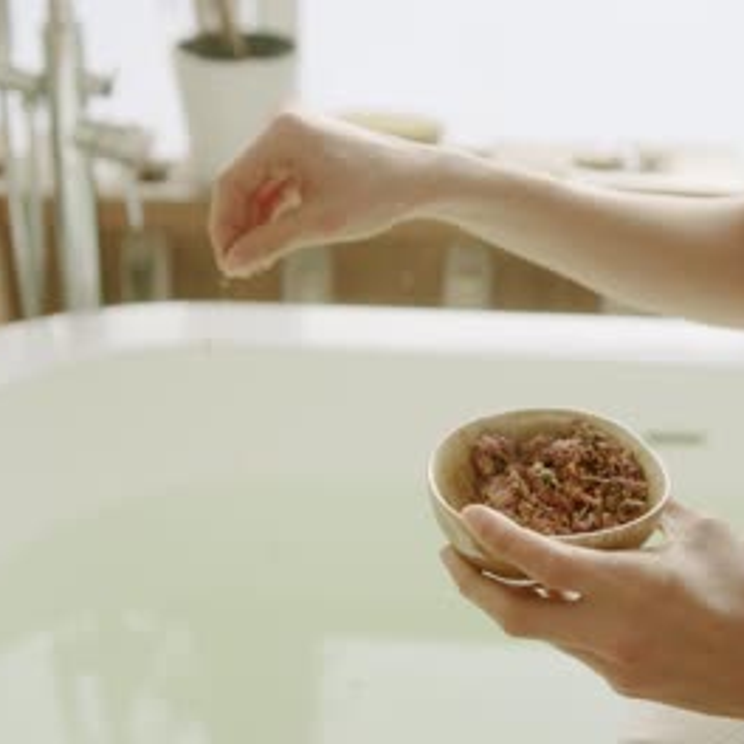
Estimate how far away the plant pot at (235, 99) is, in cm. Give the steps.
Endpoints: (208, 34), (208, 184)
Actual size ≈ 18.8 cm
Apparent size = 184 − 34 = 150 px
Focal length ≈ 1460 px
Depth = focal length × actual size ÷ apparent size = 1460 × 18.8 ÷ 150 = 183.0 cm
